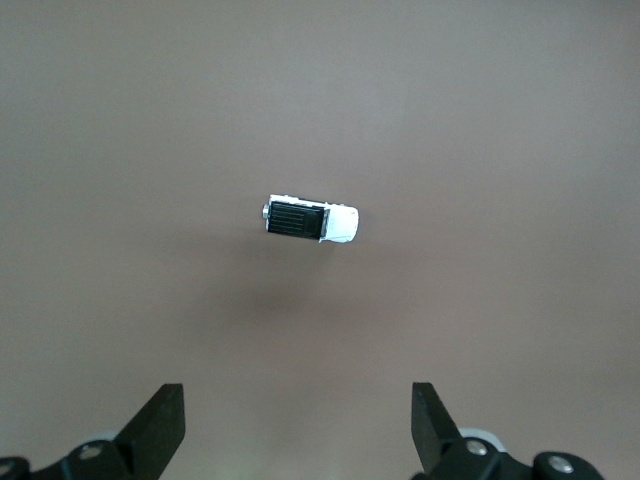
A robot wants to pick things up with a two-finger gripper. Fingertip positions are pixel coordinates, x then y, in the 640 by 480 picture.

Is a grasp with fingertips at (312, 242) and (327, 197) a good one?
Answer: Yes

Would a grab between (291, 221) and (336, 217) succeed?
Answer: No

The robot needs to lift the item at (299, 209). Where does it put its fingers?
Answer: [[306, 242], [314, 194]]

